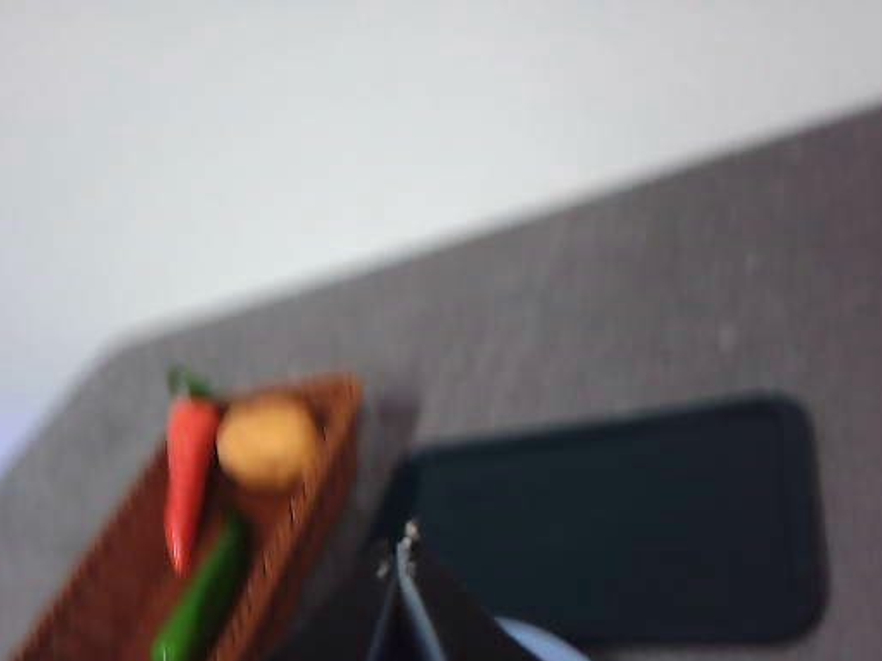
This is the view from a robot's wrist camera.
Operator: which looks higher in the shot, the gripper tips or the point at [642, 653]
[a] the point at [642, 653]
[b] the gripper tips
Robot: b
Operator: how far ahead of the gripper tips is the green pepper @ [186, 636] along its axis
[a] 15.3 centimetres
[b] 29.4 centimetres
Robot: b
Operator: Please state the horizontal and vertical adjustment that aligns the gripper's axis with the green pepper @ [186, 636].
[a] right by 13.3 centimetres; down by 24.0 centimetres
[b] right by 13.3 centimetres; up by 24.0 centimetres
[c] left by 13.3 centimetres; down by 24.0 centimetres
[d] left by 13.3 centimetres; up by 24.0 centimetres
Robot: c
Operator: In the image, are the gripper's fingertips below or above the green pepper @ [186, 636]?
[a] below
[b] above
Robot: b
